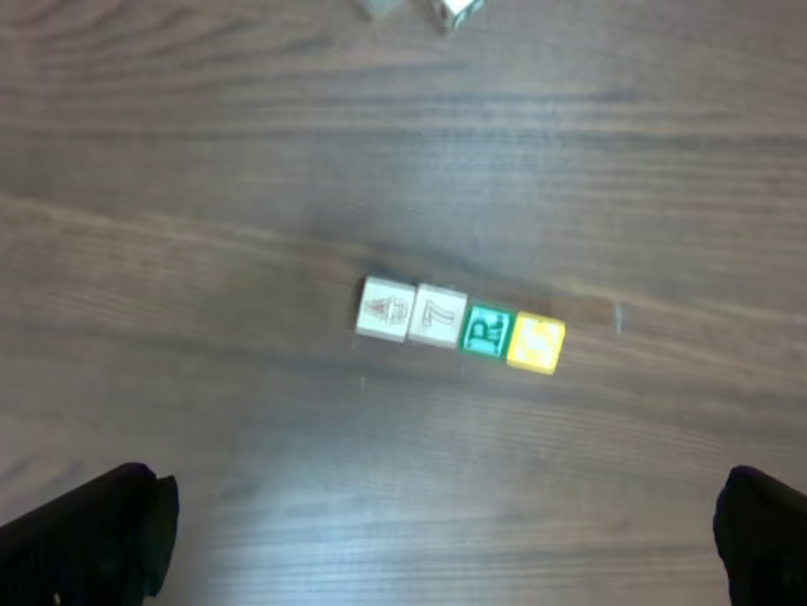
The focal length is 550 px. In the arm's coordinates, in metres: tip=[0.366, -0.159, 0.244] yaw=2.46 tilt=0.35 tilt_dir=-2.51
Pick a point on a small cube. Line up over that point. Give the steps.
Small cube: pixel (387, 297)
Where the gripper would land: (387, 317)
Gap right in the image ≈ 0.001 m
Gap up in the image ≈ 0.012 m
Image right, in the arm's axes = (cos(yaw), sin(yaw)) = (cos(2.46), sin(2.46)) = (-0.777, 0.630)
Image up, in the arm's axes = (-sin(yaw), cos(yaw)) = (-0.630, -0.777)
Move = gap right × image right + gap up × image up = 0.001 × (-0.777, 0.630) + 0.012 × (-0.630, -0.777) = (-0.008, -0.009) m
Target = tip + move = (0.366, -0.159) + (-0.008, -0.009) = (0.358, -0.168) m
Length of the move = √((-0.008)² + (-0.009)²) = 0.012 m
Lined up already (within 0.02 m)? 0.012 < 0.02, so yes
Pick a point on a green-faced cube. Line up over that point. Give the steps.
Green-faced cube: pixel (488, 322)
Where the gripper would land: (387, 317)
Gap right in the image ≈ 0.059 m
Gap up in the image ≈ -0.003 m
Image right, in the arm's axes = (cos(yaw), sin(yaw)) = (cos(2.46), sin(2.46)) = (-0.777, 0.630)
Image up, in the arm's axes = (-sin(yaw), cos(yaw)) = (-0.630, -0.777)
Move = gap right × image right + gap up × image up = 0.059 × (-0.777, 0.630) + (-0.003) × (-0.630, -0.777) = (-0.044, 0.040) m
Target = tip + move = (0.366, -0.159) + (-0.044, 0.040) = (0.322, -0.119) m
Length of the move = √((-0.044)² + 0.040²) = 0.059 m
Lined up already (within 0.02 m)? 0.059 ≥ 0.02, so no
